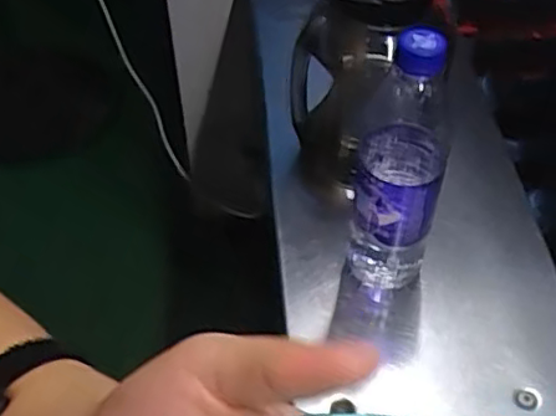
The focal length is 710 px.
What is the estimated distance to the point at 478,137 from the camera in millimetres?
753

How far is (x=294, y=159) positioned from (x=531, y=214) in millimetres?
235

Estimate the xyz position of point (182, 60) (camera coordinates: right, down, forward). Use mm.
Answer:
(-176, -272, 1320)

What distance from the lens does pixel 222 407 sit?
0.197 meters

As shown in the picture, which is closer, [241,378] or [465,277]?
[241,378]

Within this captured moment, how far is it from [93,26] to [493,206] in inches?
62.10

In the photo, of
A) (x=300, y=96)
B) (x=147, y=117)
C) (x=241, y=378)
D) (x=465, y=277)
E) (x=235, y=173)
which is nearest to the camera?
(x=241, y=378)

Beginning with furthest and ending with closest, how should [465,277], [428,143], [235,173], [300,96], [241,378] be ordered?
[235,173]
[300,96]
[465,277]
[428,143]
[241,378]

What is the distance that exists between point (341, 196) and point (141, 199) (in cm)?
157.9

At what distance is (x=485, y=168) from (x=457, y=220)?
89 mm

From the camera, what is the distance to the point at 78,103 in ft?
7.074

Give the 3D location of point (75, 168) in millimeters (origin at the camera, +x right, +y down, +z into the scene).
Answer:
(-635, -125, 2245)

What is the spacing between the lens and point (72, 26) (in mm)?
2024

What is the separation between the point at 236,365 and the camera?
191 millimetres

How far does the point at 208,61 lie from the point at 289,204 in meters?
0.635

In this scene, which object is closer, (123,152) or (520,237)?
(520,237)

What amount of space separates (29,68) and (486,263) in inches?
73.91

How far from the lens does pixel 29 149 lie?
227.5cm

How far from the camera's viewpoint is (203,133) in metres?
1.410

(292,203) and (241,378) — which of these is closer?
(241,378)

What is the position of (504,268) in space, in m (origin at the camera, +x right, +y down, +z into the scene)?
(0.196, 0.053, 0.613)

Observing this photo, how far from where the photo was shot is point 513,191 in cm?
70.1

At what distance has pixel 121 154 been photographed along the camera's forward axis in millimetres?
2148
